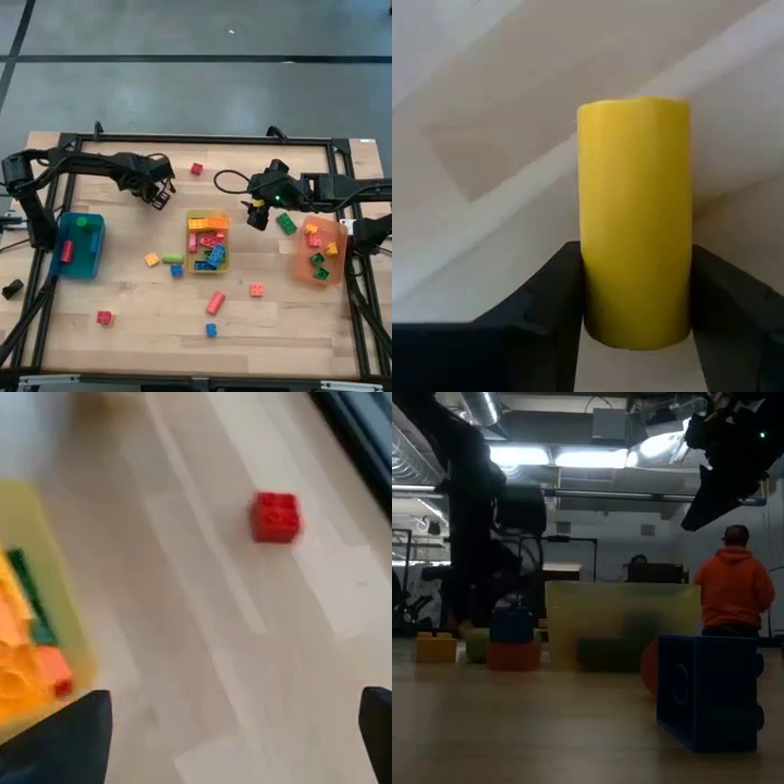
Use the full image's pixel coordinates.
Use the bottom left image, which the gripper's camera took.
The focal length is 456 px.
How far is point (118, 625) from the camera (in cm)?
28.9
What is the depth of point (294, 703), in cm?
29.4
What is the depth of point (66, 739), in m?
0.078
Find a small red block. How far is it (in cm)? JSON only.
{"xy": [275, 515], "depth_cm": 32.4}
